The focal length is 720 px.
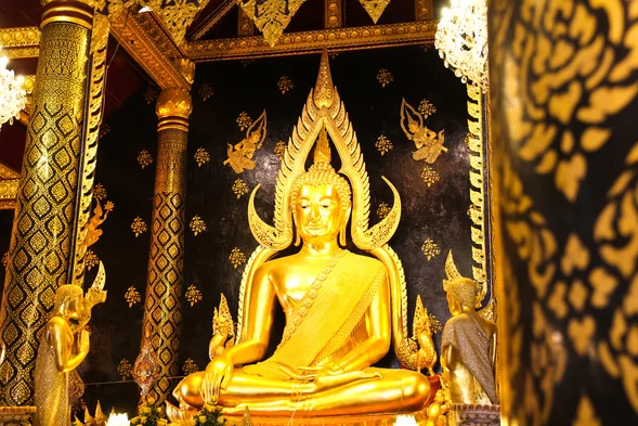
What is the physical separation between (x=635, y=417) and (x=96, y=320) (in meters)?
5.74

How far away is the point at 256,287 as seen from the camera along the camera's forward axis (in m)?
5.57

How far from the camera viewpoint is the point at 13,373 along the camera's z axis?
3678mm

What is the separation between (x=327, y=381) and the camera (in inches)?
175

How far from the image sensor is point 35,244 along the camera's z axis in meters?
3.89

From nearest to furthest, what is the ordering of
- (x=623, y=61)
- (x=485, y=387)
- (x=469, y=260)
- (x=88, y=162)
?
(x=623, y=61), (x=485, y=387), (x=88, y=162), (x=469, y=260)

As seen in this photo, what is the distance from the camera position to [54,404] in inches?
142

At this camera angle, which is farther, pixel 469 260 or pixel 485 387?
pixel 469 260

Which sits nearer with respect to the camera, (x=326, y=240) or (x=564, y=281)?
(x=564, y=281)

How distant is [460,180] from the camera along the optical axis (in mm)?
5586

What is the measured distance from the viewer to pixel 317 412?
4335mm

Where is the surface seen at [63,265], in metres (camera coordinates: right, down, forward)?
(-1.41, 0.29, 3.97)

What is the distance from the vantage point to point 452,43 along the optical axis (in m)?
4.27

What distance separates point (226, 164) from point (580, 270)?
18.7ft

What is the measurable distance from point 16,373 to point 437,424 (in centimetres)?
240

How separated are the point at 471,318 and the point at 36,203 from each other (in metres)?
2.40

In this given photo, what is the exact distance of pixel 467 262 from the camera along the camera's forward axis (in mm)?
5392

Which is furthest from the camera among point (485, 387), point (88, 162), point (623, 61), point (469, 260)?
point (469, 260)

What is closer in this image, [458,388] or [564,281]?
[564,281]

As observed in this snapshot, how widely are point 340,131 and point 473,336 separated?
270cm

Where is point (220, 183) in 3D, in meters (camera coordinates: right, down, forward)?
(-0.82, -0.24, 6.01)

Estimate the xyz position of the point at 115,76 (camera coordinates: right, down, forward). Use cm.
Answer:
(-174, -116, 614)

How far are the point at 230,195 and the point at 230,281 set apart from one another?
72 centimetres
